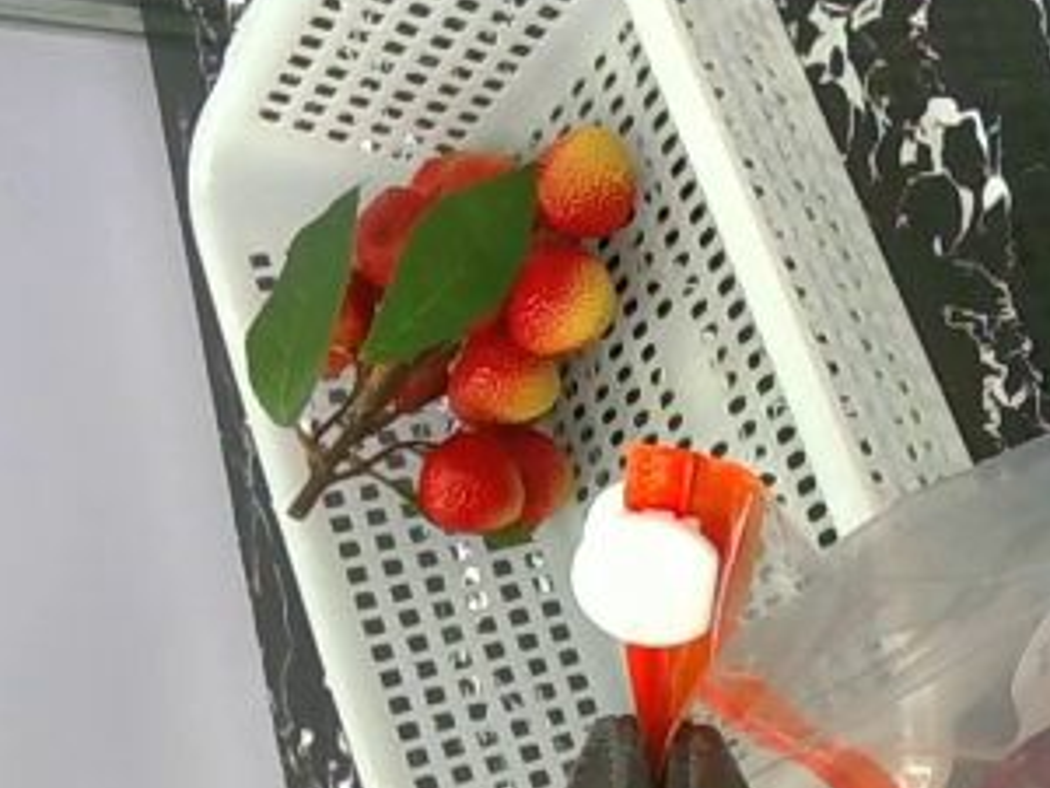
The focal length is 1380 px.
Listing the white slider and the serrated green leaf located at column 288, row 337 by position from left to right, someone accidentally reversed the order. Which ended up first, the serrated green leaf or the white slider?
The white slider.

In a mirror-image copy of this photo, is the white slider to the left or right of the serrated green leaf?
Left.

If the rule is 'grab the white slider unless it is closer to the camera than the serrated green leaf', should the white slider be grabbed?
No.

